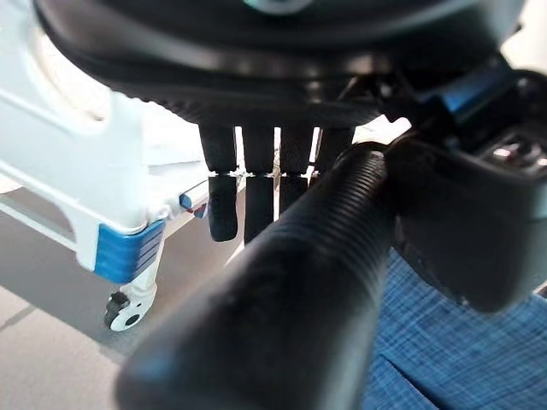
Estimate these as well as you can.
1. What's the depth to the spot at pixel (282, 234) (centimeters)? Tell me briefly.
I'd say 5.2 centimeters.
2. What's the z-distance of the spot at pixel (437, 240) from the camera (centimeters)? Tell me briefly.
The spot at pixel (437, 240) sits about 6.5 centimeters away.
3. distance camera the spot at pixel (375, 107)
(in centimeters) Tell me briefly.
Around 6.6 centimeters.
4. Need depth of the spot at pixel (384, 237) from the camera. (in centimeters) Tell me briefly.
Close to 6.2 centimeters.
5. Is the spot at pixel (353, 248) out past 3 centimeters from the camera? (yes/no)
Yes
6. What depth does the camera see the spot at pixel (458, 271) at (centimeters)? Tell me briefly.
Around 6.3 centimeters.
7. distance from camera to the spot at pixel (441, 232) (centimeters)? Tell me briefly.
Somewhere near 6.4 centimeters.
